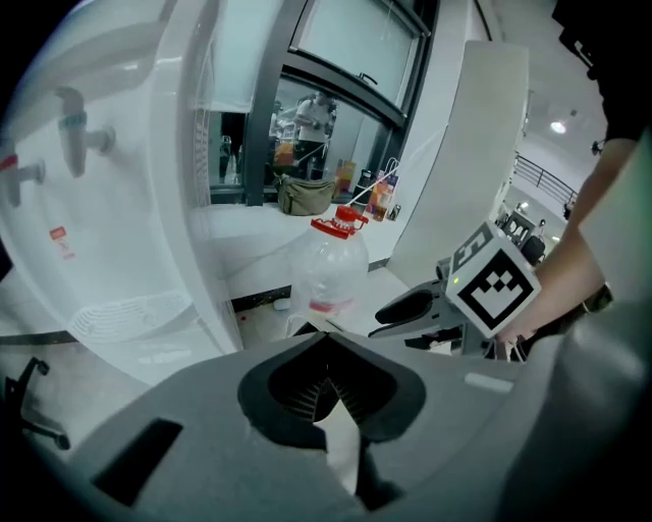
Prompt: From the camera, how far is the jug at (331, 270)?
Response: 434 millimetres

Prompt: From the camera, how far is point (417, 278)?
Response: 1012 millimetres

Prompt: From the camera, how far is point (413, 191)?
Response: 895 millimetres

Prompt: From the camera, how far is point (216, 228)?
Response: 445 millimetres

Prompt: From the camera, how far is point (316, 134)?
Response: 809 millimetres

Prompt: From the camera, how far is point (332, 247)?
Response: 426 millimetres

